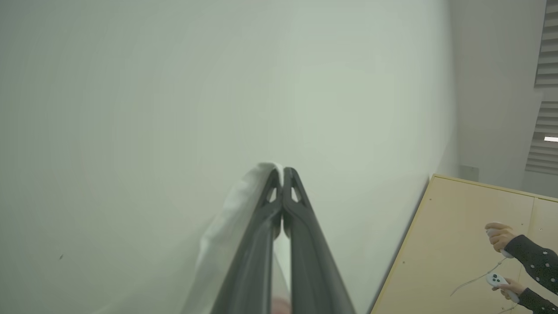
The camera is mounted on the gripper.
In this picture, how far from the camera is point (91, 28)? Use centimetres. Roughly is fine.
19 cm
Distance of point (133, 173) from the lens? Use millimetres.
226 mm
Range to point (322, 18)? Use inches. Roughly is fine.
15 in
